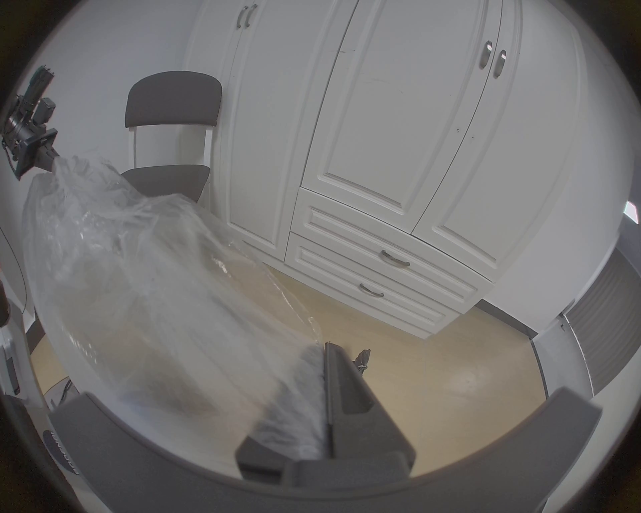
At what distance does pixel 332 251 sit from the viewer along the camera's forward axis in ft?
2.168

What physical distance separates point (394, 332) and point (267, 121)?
3.306 ft

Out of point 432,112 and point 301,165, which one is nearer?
point 432,112

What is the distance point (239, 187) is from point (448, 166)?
74.6 centimetres

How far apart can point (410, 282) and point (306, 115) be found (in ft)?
2.177

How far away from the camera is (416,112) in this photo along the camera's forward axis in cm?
33.2

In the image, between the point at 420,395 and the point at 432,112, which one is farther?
the point at 420,395

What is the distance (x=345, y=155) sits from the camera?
463 mm

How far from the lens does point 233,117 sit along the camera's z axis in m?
0.494

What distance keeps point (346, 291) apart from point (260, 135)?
697 millimetres

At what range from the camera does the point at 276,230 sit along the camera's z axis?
2.322ft

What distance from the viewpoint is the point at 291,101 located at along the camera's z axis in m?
0.415

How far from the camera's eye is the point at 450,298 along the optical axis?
22.33 inches

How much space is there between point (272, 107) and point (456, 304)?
980 mm

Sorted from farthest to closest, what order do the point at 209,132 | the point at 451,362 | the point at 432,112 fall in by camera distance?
the point at 451,362 → the point at 209,132 → the point at 432,112

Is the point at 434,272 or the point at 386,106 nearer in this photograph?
the point at 386,106

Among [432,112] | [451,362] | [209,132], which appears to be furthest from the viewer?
[451,362]

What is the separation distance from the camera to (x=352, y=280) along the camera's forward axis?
70.1cm

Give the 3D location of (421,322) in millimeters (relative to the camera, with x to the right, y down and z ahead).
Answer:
(454, 291, 687)

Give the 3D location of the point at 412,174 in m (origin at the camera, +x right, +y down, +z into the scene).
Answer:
(0.258, -0.232, 0.425)

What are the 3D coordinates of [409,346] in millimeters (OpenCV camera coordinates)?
(420, 421, 708)

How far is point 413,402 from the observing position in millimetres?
506

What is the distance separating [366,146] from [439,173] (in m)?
0.220
